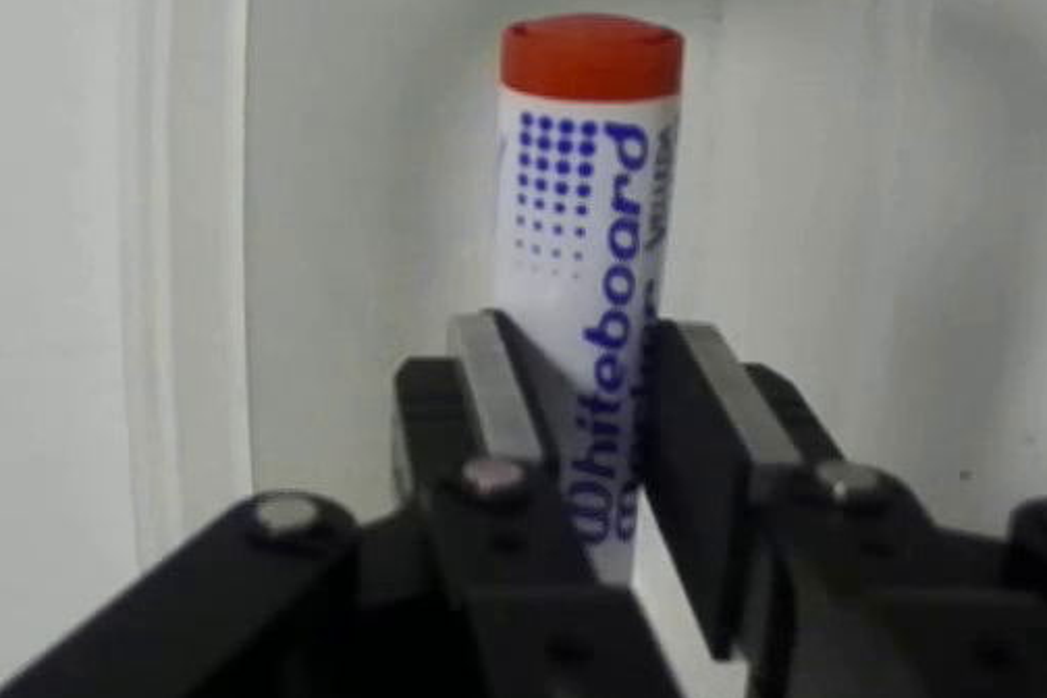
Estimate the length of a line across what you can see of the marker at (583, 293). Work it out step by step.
Physical size ≈ 1.7 cm
Edge pixels: (495, 286), (653, 299)
Size in pixels = √((653 − 495)² + (299 − 286)²) = 159 px
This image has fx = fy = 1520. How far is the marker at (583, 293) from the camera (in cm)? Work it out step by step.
Depth = focal length × physical size ÷ size in pixels = 1520 × 1.7 ÷ 159 = 16.3 cm
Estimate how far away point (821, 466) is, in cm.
13.5
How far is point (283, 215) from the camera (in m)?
0.276
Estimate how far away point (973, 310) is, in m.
0.286
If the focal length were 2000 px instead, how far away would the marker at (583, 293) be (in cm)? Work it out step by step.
Depth = focal length × physical size ÷ size in pixels = 2000 × 1.7 ÷ 159 = 21.4 cm
